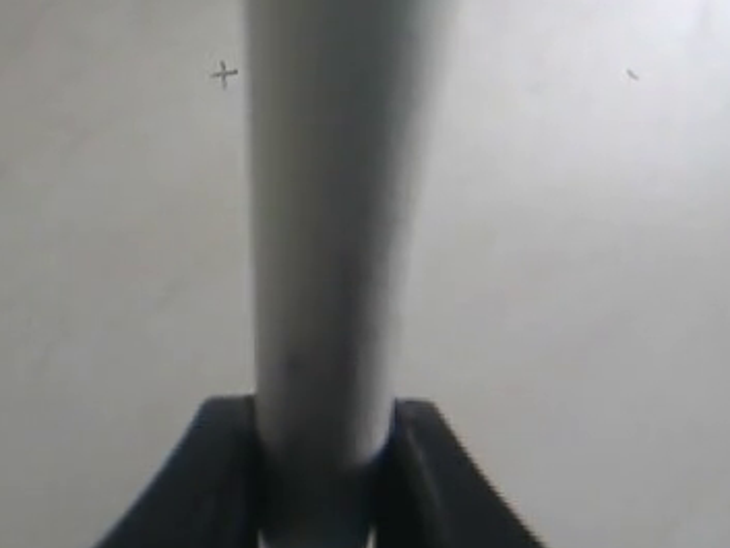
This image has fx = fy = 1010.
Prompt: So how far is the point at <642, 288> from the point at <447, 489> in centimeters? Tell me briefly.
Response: Roughly 35.0 cm in a straight line.

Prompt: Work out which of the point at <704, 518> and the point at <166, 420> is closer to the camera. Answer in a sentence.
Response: Pretty sure it's the point at <166, 420>.

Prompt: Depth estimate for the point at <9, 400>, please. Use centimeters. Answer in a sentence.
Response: I'd say 29.1 cm.

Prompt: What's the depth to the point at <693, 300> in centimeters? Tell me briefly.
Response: Looks like 44.4 cm.

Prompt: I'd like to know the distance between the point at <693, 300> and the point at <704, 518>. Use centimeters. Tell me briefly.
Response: Best guess: 9.0 cm.

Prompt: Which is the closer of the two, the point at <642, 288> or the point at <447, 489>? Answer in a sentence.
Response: The point at <447, 489> is in front.

